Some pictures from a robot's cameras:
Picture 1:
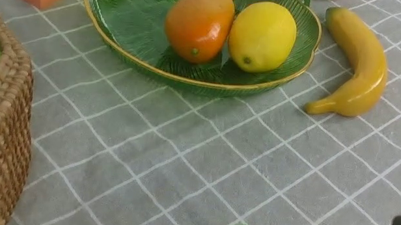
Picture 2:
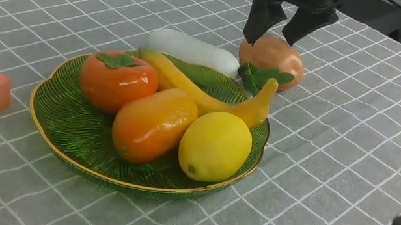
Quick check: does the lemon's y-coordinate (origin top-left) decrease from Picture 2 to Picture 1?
Yes.
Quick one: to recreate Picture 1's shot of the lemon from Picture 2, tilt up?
No.
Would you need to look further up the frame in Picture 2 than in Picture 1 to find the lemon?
No.
